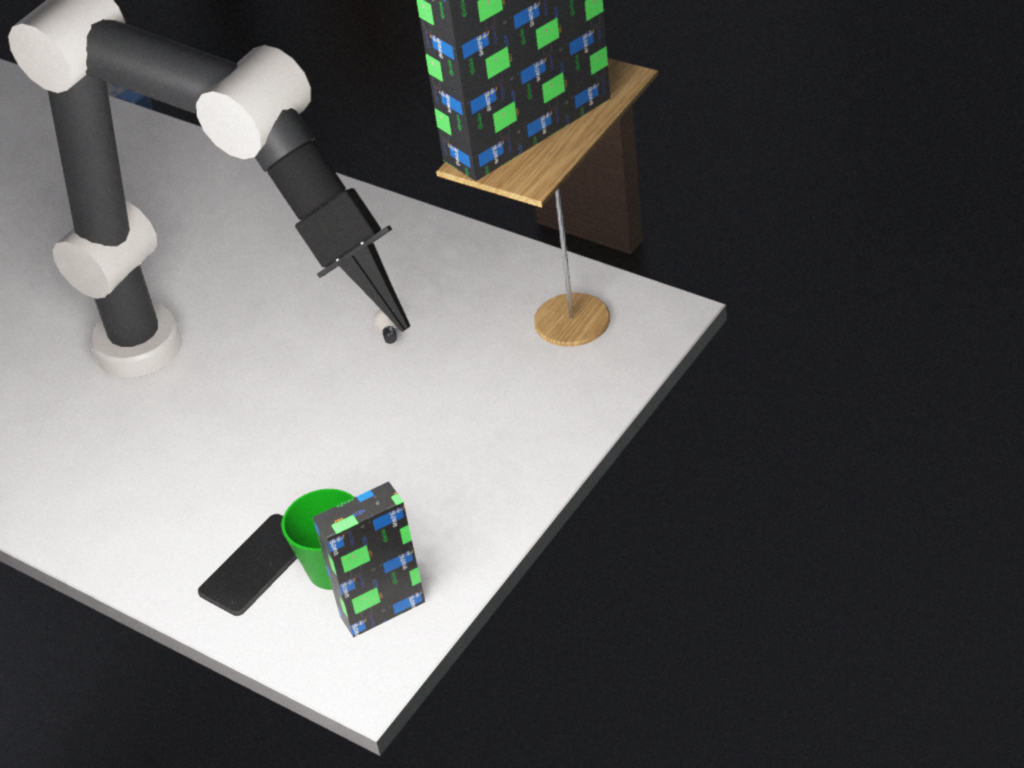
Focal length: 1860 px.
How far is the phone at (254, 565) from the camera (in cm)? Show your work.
True size ≈ 11.5 cm
Edge pixels: (215, 605), (284, 537)
Size in pixels = √((284 − 215)² + (605 − 537)²) = 97 px
Depth = focal length × true size ÷ size in pixels = 1860 × 11.5 ÷ 97 = 220.5 cm
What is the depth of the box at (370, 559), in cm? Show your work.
True size ≈ 9.7 cm
Edge pixels: (327, 571), (413, 548)
Size in pixels = √((413 − 327)² + (571 − 548)²) = 89 px
Depth = focal length × true size ÷ size in pixels = 1860 × 9.7 ÷ 89 = 202.7 cm
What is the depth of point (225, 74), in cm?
202.5
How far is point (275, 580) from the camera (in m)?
2.111
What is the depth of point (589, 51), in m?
2.103
